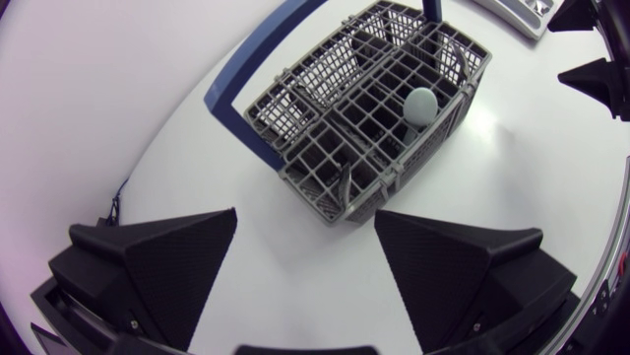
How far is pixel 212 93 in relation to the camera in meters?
0.11

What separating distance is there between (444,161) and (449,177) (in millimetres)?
22

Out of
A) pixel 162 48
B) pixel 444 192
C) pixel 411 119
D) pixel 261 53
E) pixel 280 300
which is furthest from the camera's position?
pixel 162 48

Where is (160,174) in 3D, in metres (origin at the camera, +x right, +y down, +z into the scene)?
(-0.352, 0.032, 0.460)

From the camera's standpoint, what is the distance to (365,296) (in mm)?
224

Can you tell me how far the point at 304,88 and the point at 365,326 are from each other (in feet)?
0.92

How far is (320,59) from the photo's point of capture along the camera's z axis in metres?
0.20

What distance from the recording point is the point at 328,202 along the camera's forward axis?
163mm

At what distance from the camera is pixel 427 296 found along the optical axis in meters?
0.06

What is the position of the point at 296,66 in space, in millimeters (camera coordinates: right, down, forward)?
(-9, -96, 214)

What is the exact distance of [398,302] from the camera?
0.21m

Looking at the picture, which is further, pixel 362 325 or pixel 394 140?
pixel 362 325

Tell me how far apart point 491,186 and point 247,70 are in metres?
0.28

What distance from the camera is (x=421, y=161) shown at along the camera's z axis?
219 millimetres

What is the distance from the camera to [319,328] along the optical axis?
228mm

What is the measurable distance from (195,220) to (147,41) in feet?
1.70

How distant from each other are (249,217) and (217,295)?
15.2 cm

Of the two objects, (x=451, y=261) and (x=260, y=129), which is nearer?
(x=451, y=261)

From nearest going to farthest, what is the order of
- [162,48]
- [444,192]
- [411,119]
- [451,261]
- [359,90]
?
[451,261]
[411,119]
[359,90]
[444,192]
[162,48]

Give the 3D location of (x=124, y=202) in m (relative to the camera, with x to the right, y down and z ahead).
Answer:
(-0.572, 0.131, 0.524)

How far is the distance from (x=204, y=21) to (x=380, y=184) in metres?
0.53

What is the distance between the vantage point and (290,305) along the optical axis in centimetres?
25.3

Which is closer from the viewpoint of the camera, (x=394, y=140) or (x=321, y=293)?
(x=394, y=140)
